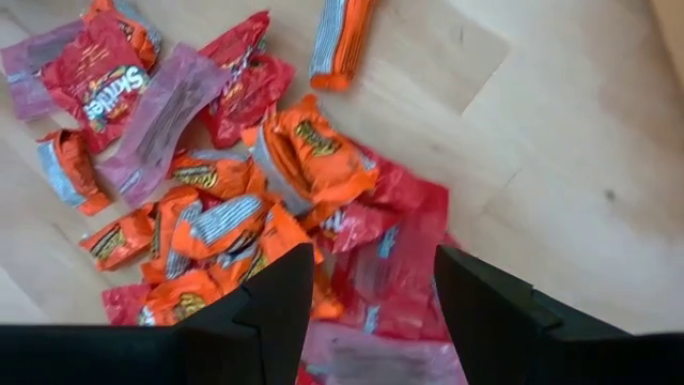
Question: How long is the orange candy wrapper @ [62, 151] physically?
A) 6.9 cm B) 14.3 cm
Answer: A) 6.9 cm

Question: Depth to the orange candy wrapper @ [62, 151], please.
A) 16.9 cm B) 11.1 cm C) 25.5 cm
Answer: C) 25.5 cm

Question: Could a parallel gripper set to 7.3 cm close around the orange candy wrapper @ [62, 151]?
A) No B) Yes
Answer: B) Yes

